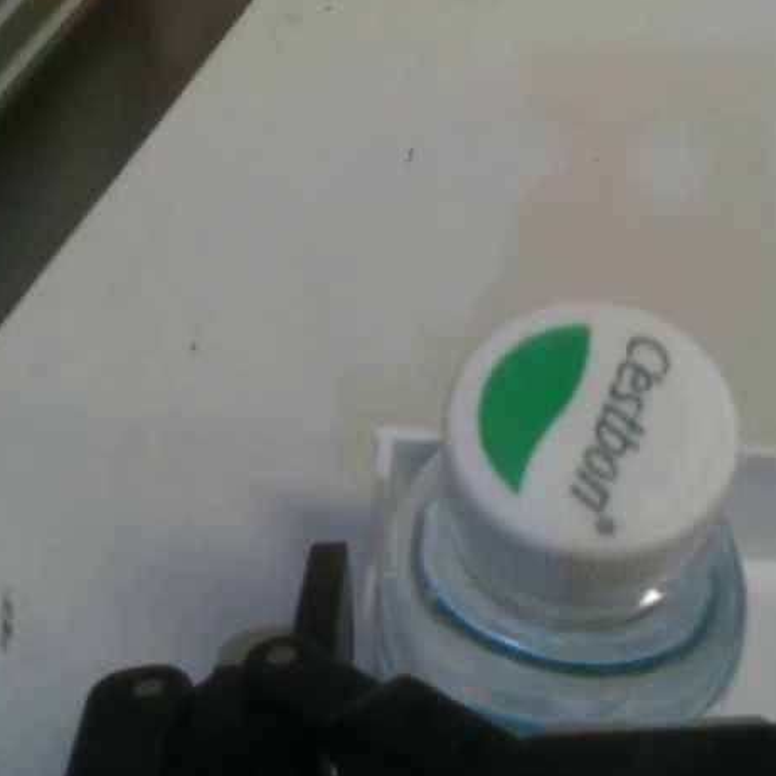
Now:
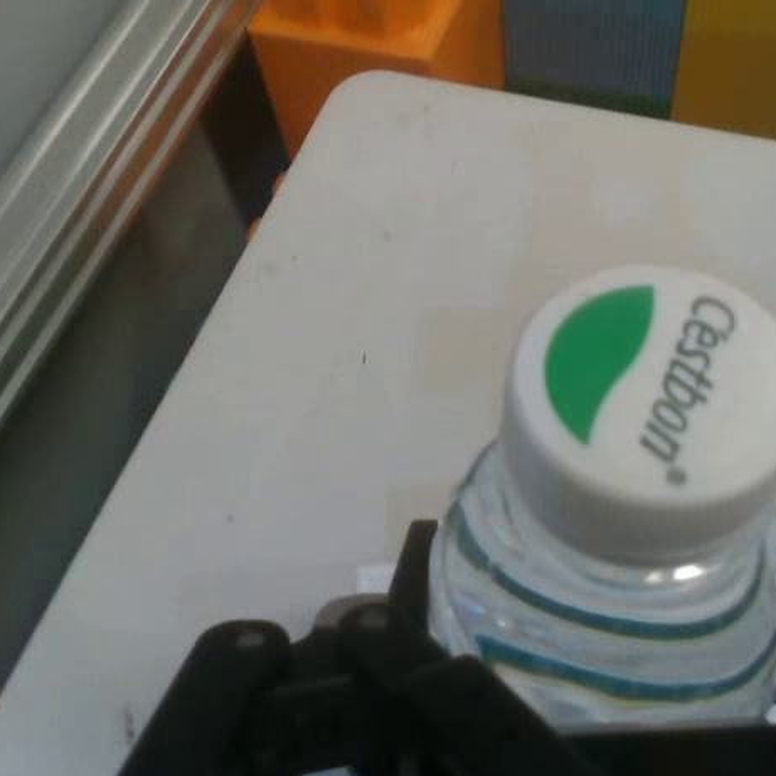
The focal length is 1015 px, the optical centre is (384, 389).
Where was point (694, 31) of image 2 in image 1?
out of view
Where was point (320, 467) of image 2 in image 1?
[339, 296]
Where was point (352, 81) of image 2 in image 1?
out of view
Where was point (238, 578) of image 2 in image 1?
[202, 433]
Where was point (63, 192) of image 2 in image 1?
out of view
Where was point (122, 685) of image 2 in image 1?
[13, 561]
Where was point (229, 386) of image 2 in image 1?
[224, 169]
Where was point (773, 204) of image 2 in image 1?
out of view
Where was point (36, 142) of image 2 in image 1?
out of view
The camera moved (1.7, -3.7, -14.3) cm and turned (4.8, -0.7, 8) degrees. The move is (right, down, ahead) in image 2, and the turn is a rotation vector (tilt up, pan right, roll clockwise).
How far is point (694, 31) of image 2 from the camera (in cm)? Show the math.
Same point in image 1: out of view, so can't triangulate
Depth by eye ≈ 81.8 cm
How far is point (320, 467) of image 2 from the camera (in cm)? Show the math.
Same point in image 1: (339, 296)
Lens distortion: small
Without the rotation = (339, 296) rotated by (-4.8, 0.7, -8) degrees = (345, 387)
Parallax in y = 387 − 467 = -80 px
Pixels from centre = 387 − 389 = -2 px
Depth = (focal length × move down − pixels from centre × move ahead) / parallax = (1015 × (-3.7) − (-2) × (-14.3)) / (-80) = (-3755.5 − 28.6) / (-80) = -3784.1 / (-80) = 47.3 cm
